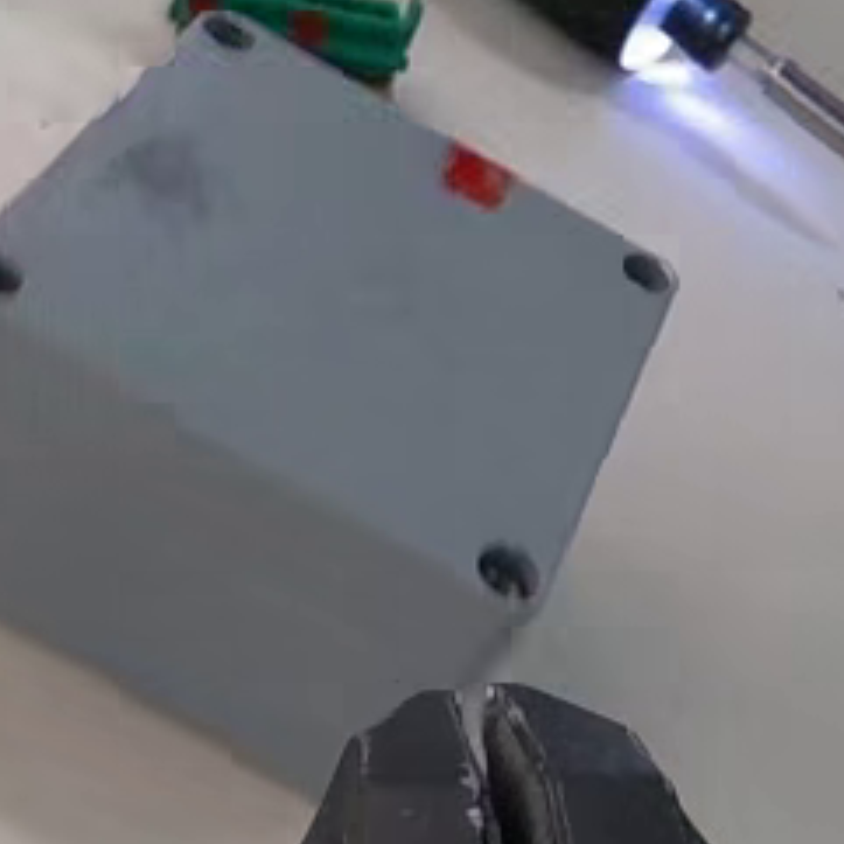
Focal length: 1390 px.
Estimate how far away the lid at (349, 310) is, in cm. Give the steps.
True span ≈ 7.5 cm
Endpoints: (73, 144), (598, 461)
Apparent span = √((598 − 73)² + (461 − 144)²) = 613 px
Distance from the camera = focal length × true span ÷ apparent span = 1390 × 7.5 ÷ 613 = 17.0 cm
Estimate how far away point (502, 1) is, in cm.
32.1
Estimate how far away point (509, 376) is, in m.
0.171
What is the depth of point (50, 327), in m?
0.151
